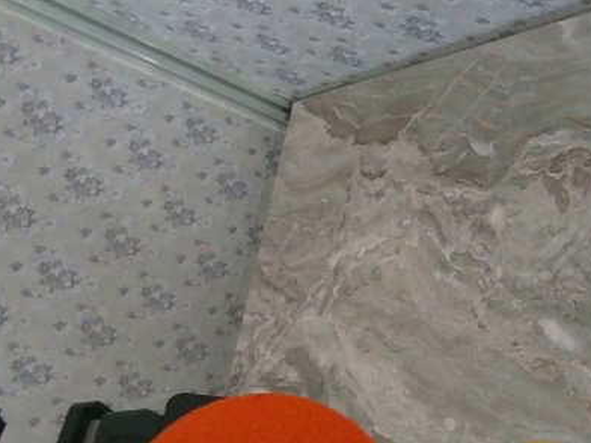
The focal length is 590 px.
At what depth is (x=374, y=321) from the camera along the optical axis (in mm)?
564

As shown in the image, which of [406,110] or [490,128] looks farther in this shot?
[406,110]

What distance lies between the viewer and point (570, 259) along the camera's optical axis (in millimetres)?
419

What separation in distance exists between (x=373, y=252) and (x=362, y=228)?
0.04 meters

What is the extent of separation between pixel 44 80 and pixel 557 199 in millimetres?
572

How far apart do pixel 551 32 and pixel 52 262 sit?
1.904 feet

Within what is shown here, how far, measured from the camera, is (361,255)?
60.8 centimetres

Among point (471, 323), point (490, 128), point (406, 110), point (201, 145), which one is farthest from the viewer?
point (201, 145)

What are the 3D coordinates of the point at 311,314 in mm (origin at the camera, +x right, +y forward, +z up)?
(18, 650, -103)

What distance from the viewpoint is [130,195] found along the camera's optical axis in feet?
2.47

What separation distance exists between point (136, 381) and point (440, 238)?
44.8 cm

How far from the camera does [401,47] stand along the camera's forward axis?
62.3cm

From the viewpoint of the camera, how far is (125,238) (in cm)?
74.8

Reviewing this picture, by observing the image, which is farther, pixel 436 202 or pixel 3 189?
pixel 3 189

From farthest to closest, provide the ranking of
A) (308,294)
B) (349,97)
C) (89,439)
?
(349,97)
(308,294)
(89,439)

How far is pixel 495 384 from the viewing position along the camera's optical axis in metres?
0.44

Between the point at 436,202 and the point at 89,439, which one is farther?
the point at 436,202

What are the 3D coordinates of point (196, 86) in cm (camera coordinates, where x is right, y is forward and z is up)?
(-13.2, 79.7, 17.9)

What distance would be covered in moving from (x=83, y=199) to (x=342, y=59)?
0.35 metres

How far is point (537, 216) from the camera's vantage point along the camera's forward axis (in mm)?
452

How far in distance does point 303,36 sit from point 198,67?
188mm

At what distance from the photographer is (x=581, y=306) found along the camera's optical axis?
0.40 m

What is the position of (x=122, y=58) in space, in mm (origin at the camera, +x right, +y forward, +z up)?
(-216, 746, 204)
